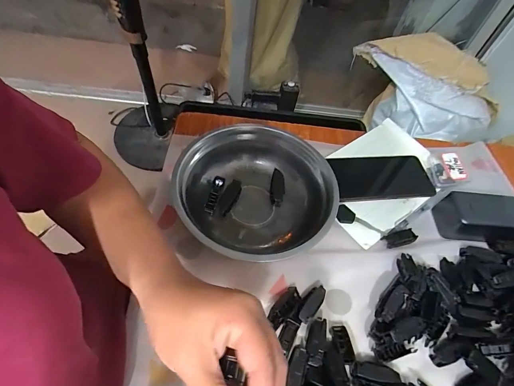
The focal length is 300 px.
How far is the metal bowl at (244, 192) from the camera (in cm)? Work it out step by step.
Opposite edges: (170, 192), (339, 192)
Real span parallel to the image plane ≈ 22.2 cm
Span in the image = 339 - 170 = 169 px
Distance from the camera = focal length × real span / span in the image = 300 × 22.2 / 169 = 39.4 cm
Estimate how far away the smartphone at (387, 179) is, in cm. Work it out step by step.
Opposite edges: (326, 159), (436, 192)
Real span parallel to the image plane ≈ 17.8 cm
Span in the image = √((436 - 326)² + (192 - 159)²) = 115 px
Distance from the camera = focal length × real span / span in the image = 300 × 17.8 / 115 = 46.4 cm
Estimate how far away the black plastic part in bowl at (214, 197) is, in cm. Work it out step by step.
Opposite edges: (220, 177), (207, 212)
Real span parallel to the image plane ≈ 5.3 cm
Span in the image = √((220 - 207)² + (212 - 177)²) = 37 px
Distance from the camera = focal length × real span / span in the image = 300 × 5.3 / 37 = 43.0 cm
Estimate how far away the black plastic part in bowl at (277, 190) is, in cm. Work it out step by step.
Opposite edges: (279, 170), (275, 206)
Real span parallel to the image plane ≈ 5.3 cm
Span in the image = √((279 - 275)² + (206 - 170)²) = 36 px
Distance from the camera = focal length × real span / span in the image = 300 × 5.3 / 36 = 44.2 cm
